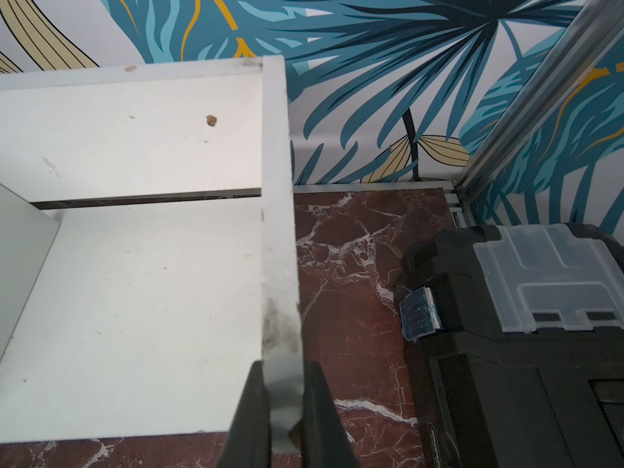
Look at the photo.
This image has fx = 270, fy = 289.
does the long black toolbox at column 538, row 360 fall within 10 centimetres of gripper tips Nope.
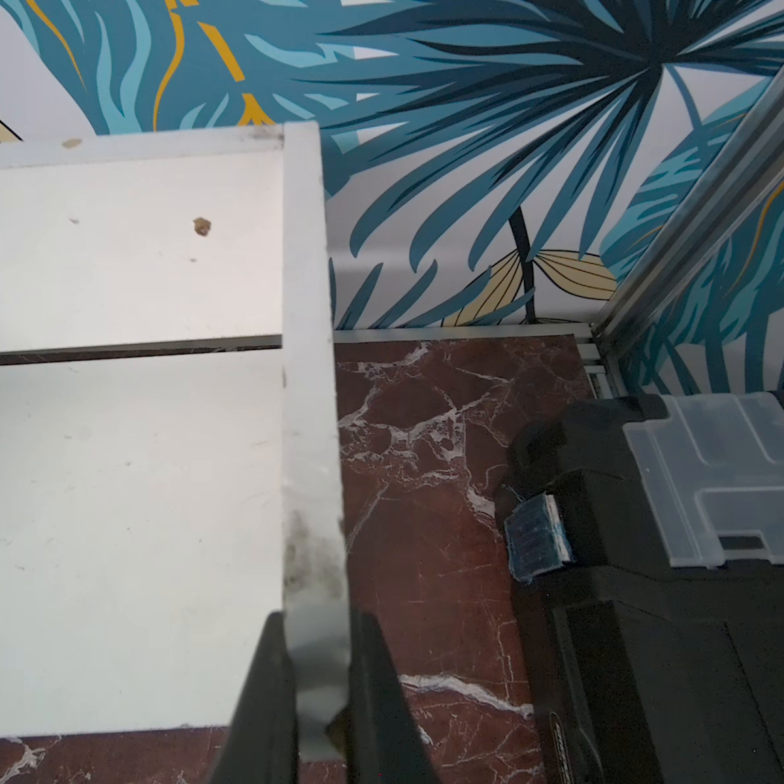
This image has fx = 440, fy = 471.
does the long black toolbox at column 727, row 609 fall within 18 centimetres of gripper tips Nope.
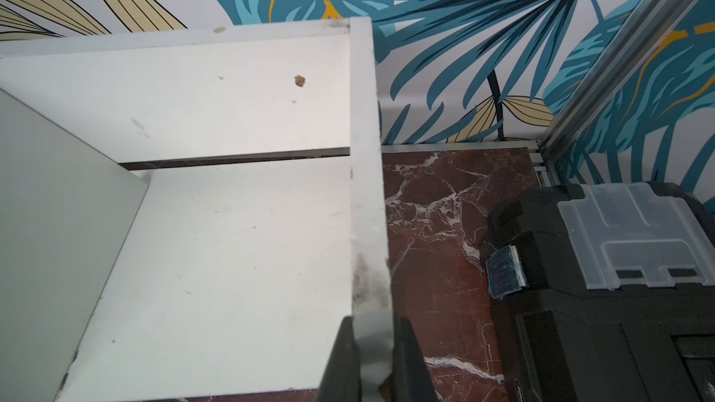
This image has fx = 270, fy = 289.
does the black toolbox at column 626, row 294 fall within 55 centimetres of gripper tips Yep.
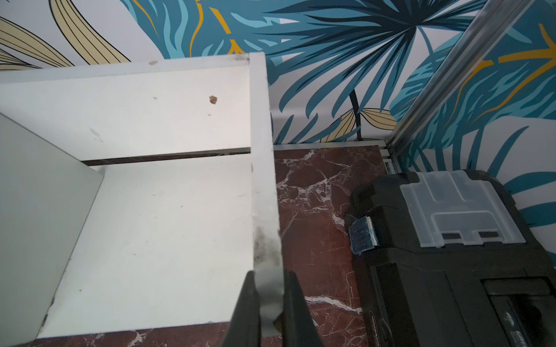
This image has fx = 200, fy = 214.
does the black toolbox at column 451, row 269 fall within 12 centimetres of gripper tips Nope.
